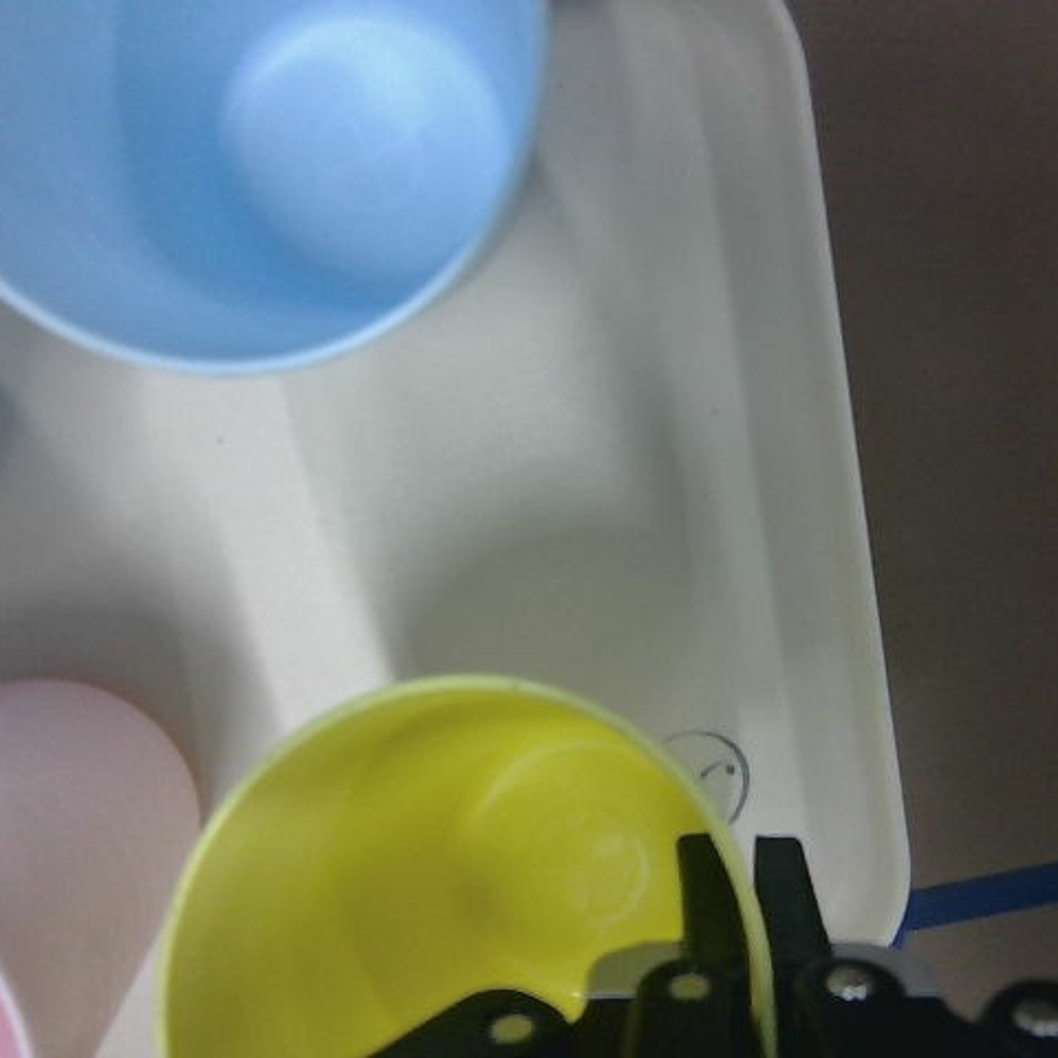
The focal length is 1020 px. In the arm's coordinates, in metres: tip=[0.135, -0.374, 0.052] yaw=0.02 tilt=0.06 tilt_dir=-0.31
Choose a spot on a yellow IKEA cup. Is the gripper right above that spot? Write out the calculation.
Yellow IKEA cup: pixel (461, 836)
Where the gripper would land: (707, 771)
Gap right in the image ≈ -0.050 m
Gap up in the image ≈ -0.005 m
Image right, in the arm's axes = (cos(yaw), sin(yaw)) = (cos(0.02), sin(0.02)) = (1.000, 0.020)
Image up, in the arm's axes = (-sin(yaw), cos(yaw)) = (-0.020, 1.000)
Move = gap right · image right + gap up · image up = -0.050 · (1.000, 0.020) + (-0.005) · (-0.020, 1.000) = (-0.050, -0.006) m
Target = tip + move = (0.135, -0.374) + (-0.050, -0.006) = (0.085, -0.380) m
Length of the move = √((-0.050)² + (-0.006)²) = 0.050 m
Lined up (within 0.02 m)? 0.050 ≥ 0.02, so no
